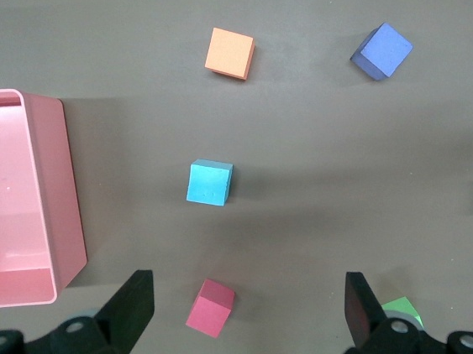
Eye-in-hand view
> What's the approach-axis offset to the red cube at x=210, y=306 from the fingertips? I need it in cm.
About 36.4 cm along the axis.
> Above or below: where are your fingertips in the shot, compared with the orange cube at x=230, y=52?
In the shot, the fingertips are below the orange cube at x=230, y=52.
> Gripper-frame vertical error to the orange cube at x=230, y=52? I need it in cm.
You'd move 18.8 cm up.
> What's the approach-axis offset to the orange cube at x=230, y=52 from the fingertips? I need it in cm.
About 33.7 cm along the axis.
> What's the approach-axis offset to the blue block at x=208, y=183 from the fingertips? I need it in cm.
About 35.0 cm along the axis.
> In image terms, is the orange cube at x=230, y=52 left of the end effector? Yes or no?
yes
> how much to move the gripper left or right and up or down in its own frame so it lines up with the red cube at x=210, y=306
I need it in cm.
Move 9.3 cm to the left and 22.4 cm down.
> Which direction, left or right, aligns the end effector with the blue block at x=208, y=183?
I'd say left.
